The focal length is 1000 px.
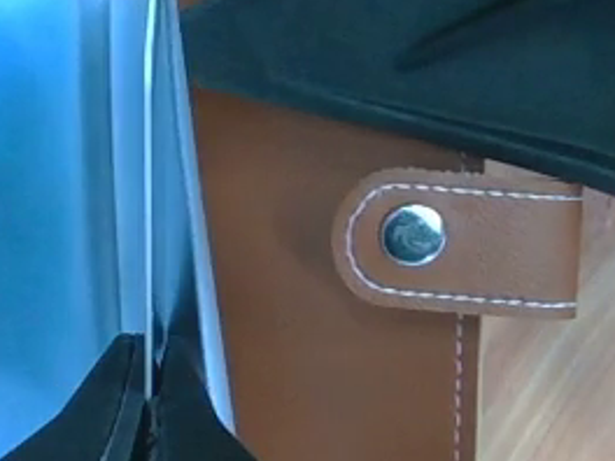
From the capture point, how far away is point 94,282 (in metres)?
0.17

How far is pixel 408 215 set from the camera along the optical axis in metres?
0.16

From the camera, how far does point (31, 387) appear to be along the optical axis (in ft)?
0.56

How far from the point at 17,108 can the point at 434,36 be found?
68 millimetres

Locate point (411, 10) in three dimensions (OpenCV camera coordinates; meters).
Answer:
(0.015, -0.033, 0.151)

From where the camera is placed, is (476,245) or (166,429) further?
(476,245)

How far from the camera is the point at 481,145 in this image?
0.512 ft

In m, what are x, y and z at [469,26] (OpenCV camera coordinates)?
(0.023, -0.030, 0.150)

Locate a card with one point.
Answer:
(154, 145)

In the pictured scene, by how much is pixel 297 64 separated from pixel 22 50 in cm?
4.6

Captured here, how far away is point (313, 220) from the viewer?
0.548 ft

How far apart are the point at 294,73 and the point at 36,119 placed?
0.04 meters

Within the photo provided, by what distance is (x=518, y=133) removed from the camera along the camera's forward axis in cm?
15.6

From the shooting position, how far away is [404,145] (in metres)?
0.17

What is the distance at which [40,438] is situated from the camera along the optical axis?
100 mm

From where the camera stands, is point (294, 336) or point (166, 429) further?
point (294, 336)

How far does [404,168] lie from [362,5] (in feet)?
0.09
